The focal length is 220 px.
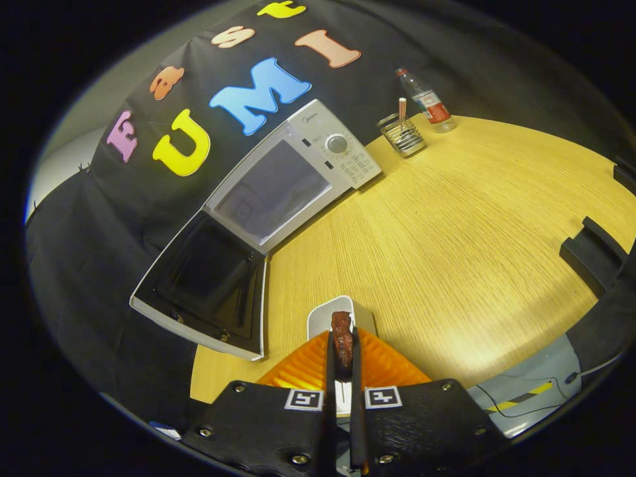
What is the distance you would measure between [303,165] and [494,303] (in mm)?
440

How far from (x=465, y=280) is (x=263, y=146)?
0.43 metres

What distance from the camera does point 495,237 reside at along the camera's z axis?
17.3cm

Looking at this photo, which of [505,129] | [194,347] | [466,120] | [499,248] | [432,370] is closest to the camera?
[432,370]

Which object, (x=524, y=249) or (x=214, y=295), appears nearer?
(x=524, y=249)

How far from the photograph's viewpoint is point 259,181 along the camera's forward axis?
1.501 feet

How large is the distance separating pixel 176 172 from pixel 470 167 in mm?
1076

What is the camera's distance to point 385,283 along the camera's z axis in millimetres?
250

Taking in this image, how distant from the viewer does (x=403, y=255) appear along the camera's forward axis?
0.848 ft

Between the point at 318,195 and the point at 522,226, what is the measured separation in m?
0.42

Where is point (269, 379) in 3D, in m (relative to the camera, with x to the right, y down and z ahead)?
(-0.025, 0.074, 0.078)

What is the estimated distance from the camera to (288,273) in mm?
449

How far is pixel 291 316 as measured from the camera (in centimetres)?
34.2

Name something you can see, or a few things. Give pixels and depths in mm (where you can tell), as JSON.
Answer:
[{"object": "wire holder", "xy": [402, 136]}, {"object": "orange ribbed plate", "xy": [304, 368], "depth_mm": 88}, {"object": "clear plastic bottle", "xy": [428, 101]}, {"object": "small white container", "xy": [320, 315], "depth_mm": 230}, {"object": "microwave", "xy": [293, 176], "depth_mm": 461}, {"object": "desk", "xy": [456, 232], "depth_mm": 217}]

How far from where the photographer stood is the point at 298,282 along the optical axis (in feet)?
1.30

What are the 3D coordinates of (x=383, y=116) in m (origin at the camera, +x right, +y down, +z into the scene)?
(0.239, -0.556, 0.696)

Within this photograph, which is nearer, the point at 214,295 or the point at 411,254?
the point at 411,254

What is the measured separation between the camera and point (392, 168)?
1.424ft
